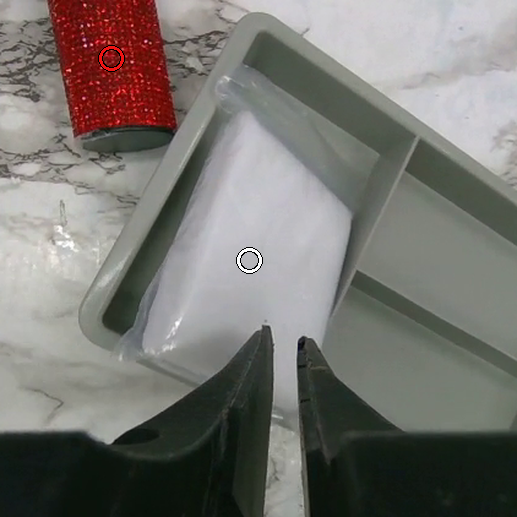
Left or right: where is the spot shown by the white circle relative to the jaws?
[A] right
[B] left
B
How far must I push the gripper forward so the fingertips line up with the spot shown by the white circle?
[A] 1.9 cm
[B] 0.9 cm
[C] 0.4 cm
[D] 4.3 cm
D
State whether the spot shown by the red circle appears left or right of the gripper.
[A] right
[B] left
B
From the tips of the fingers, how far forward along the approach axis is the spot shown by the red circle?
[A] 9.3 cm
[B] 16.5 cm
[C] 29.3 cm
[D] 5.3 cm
A
